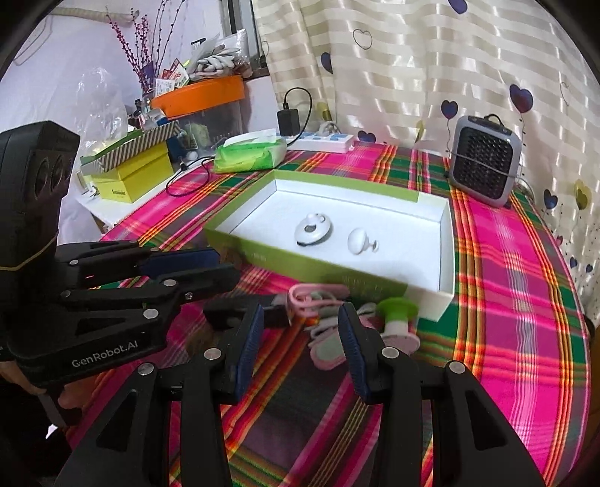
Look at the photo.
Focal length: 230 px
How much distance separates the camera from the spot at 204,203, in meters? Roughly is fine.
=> Approximately 0.35 meters
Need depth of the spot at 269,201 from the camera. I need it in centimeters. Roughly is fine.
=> Approximately 32 centimeters
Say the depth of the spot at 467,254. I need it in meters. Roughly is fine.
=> Approximately 0.21 meters
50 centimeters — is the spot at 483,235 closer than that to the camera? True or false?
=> True
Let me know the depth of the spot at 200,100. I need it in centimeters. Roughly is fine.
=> Approximately 44 centimeters
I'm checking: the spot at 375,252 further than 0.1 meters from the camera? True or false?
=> True
